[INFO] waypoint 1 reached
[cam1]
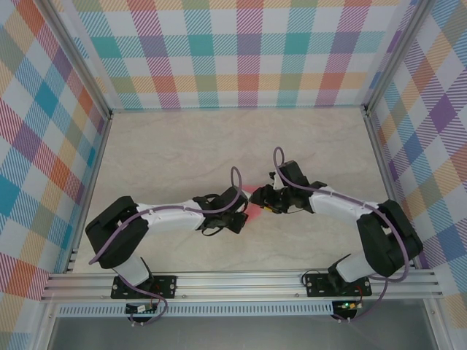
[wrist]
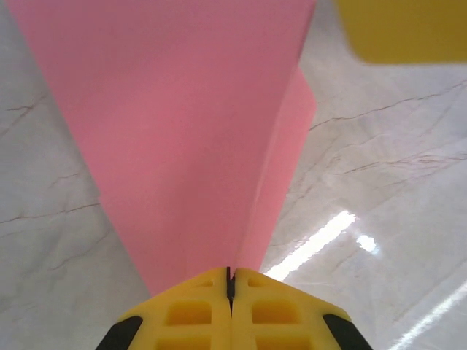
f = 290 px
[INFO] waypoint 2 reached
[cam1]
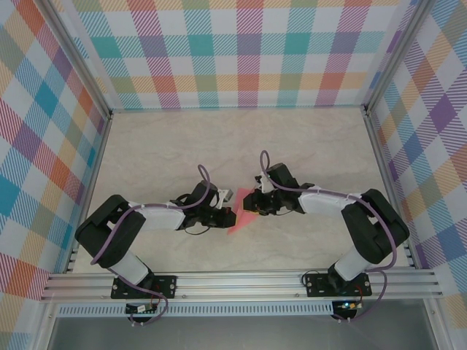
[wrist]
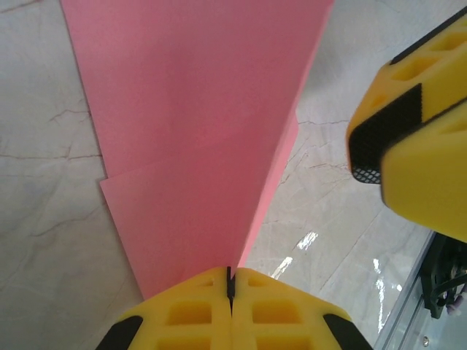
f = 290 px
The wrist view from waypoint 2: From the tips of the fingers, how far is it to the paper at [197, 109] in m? 0.062
